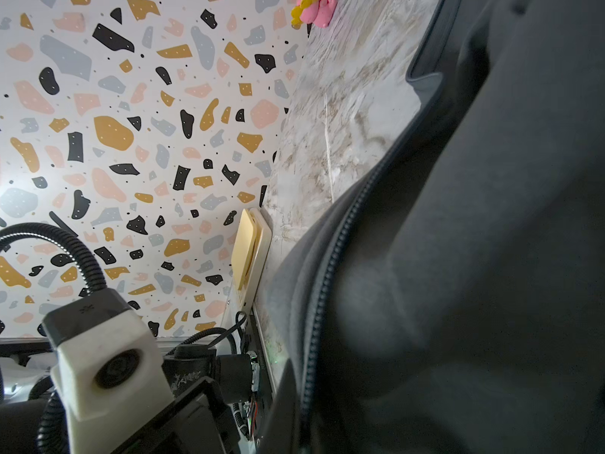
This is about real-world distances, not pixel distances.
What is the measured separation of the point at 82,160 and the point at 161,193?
14.2cm

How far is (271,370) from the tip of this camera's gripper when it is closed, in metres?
0.317

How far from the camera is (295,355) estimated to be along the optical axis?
2.99 inches

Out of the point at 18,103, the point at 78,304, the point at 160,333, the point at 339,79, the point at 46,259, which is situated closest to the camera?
the point at 78,304

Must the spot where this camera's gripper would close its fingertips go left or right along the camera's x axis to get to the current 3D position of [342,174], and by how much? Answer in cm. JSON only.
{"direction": "right", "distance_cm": 4.5}

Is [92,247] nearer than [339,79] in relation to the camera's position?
No

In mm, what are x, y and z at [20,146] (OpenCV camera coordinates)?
(-506, -136, 456)

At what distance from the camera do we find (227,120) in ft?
1.772

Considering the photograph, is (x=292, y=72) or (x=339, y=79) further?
(x=292, y=72)

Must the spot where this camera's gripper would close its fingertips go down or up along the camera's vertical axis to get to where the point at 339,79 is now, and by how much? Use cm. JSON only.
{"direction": "up", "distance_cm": 23.0}

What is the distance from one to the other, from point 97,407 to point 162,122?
0.511m

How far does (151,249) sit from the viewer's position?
1.954ft

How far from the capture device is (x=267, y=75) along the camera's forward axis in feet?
1.738

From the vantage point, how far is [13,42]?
0.405 m

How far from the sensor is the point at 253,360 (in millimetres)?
425

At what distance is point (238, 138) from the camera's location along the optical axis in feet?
1.838

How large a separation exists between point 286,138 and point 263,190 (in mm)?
167

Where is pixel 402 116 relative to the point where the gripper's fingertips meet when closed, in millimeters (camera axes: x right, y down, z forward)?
(87, -138, 122)

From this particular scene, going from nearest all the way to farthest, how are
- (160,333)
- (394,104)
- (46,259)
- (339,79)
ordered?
1. (394,104)
2. (339,79)
3. (46,259)
4. (160,333)

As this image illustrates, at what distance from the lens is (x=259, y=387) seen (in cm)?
38.7

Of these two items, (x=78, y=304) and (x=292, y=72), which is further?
(x=292, y=72)

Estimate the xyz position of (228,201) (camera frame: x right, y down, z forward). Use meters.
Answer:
(-0.178, -0.056, 0.608)

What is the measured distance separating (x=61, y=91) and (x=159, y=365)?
1.797ft

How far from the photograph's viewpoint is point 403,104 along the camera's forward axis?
0.714 ft

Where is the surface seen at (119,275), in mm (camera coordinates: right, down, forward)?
(-429, 107, 597)

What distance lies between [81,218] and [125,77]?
282 mm

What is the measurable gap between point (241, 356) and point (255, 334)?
0.047 meters
